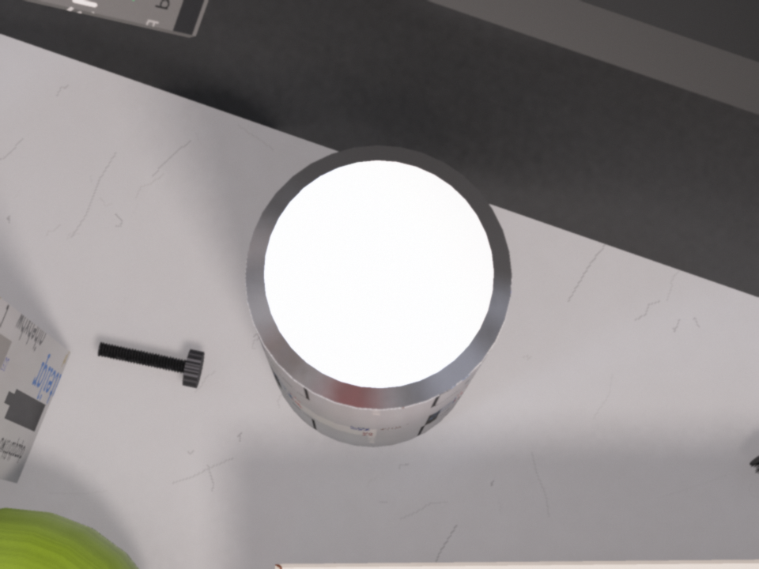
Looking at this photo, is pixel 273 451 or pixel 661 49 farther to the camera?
pixel 273 451

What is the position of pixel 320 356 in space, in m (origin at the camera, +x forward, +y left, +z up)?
(0.412, 0.012, -0.014)

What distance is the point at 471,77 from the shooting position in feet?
1.41

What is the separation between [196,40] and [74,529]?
0.12 metres

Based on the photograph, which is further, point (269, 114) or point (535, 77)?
point (269, 114)

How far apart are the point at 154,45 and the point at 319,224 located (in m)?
0.11

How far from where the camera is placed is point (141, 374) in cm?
54.6

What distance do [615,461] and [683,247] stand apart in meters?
0.06

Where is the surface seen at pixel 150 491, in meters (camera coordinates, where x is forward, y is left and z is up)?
(0.542, 0.059, -0.053)

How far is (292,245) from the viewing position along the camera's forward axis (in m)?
0.41

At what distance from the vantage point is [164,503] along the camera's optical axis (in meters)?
0.54

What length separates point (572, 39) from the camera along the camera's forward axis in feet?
1.26

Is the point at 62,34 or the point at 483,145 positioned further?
the point at 62,34

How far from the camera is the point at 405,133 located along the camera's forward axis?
1.654 feet

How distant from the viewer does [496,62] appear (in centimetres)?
41.1

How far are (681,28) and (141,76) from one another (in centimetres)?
14.2

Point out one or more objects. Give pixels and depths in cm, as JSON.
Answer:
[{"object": "bolt", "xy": [159, 361], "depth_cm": 54.0}]

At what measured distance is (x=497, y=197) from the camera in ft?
1.78
